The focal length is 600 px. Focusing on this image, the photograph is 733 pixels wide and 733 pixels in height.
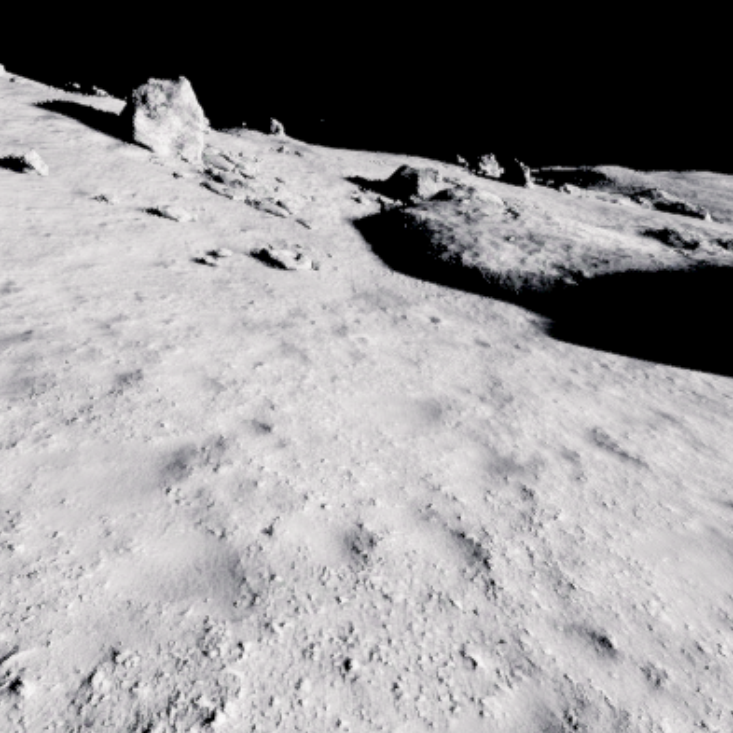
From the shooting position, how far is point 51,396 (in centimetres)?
680

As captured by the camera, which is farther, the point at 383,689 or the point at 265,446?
the point at 265,446

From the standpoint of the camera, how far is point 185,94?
2625 cm

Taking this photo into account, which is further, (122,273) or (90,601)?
(122,273)

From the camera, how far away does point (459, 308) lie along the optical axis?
17.2m

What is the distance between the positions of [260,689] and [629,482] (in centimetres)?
574

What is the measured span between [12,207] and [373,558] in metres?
14.1

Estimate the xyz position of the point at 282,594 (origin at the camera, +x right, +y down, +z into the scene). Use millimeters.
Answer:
(-606, 1661, 4318)

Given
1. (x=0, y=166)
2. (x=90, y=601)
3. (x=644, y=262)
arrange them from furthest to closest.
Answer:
(x=644, y=262)
(x=0, y=166)
(x=90, y=601)

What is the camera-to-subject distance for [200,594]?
13.7ft

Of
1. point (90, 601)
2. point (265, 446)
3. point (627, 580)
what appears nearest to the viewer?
point (90, 601)

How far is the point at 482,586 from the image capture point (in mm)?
4828

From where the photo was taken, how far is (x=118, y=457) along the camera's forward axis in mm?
5751

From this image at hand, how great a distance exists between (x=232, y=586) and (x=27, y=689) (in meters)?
1.38

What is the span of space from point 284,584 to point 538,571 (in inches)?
89.1

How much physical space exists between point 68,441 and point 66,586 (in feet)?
7.23

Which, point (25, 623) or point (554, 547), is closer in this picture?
point (25, 623)

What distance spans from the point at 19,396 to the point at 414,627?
508cm

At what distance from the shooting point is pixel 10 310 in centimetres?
934

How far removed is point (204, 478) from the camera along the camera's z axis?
566 centimetres

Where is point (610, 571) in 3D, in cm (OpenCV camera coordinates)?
(225, 189, 539)

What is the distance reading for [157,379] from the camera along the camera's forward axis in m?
7.80

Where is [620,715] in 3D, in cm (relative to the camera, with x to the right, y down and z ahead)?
(163, 224, 375)
